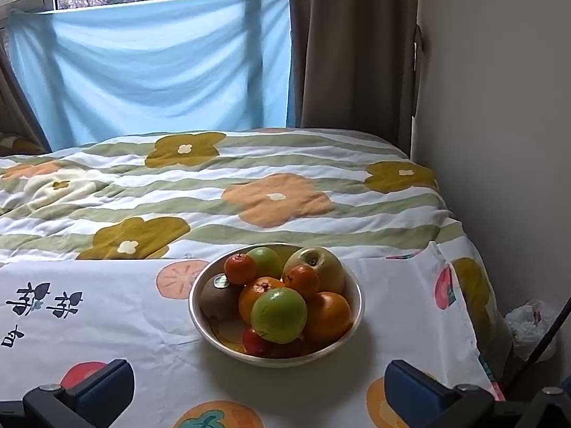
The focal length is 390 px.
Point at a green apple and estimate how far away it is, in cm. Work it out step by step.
Position in the image: (278, 314)
Endpoints: (270, 341), (288, 288)
Size in pixels = sqrt((288 - 270)^2 + (341 - 288)^2) = 56 px
Actual size ≈ 5.4 cm
Depth = focal length * actual size / size in pixels = 390 * 5.4 / 56 = 37.6 cm
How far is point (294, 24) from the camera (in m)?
1.339
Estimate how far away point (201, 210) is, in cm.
100.3
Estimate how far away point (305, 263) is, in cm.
44.3
